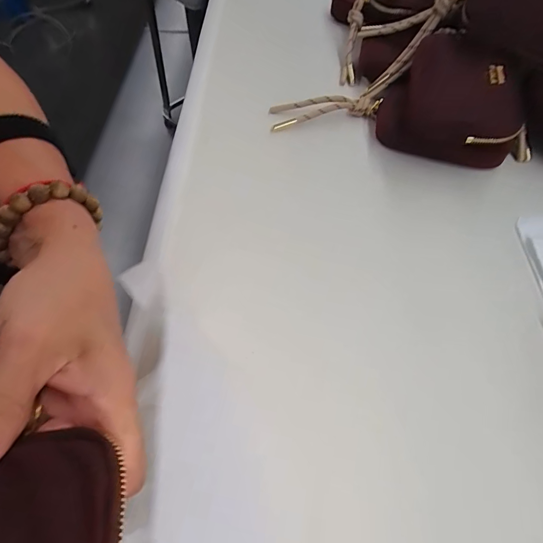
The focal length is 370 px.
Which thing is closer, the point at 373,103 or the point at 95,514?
the point at 95,514

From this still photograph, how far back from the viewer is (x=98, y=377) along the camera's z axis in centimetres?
15.3

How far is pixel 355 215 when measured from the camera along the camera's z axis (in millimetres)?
361

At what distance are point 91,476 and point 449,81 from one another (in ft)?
1.120

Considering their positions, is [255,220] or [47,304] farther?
[255,220]

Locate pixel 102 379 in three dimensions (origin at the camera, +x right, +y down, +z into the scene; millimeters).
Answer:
(-71, 45, 153)

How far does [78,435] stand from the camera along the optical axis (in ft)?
0.470

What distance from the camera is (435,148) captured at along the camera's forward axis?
31.0 cm

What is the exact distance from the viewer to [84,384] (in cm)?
15.2

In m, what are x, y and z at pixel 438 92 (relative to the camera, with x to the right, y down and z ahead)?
(0.132, -0.142, 0.289)

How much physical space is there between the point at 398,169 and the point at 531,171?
11.0 cm

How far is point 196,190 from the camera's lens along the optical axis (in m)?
0.366

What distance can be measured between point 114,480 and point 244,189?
0.939ft

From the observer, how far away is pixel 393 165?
13.21 inches

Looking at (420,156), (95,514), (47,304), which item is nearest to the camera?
(95,514)

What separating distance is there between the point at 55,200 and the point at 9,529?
15.0 centimetres

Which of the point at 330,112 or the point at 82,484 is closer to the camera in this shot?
the point at 82,484

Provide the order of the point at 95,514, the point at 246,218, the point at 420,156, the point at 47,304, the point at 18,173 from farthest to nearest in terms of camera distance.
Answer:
1. the point at 246,218
2. the point at 420,156
3. the point at 18,173
4. the point at 47,304
5. the point at 95,514

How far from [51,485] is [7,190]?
0.533 ft

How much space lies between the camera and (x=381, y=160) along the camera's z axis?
33.7 centimetres

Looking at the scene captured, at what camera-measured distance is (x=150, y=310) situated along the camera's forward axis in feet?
0.724

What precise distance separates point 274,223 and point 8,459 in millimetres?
292

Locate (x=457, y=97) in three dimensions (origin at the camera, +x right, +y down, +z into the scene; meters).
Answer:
(0.144, -0.135, 0.283)
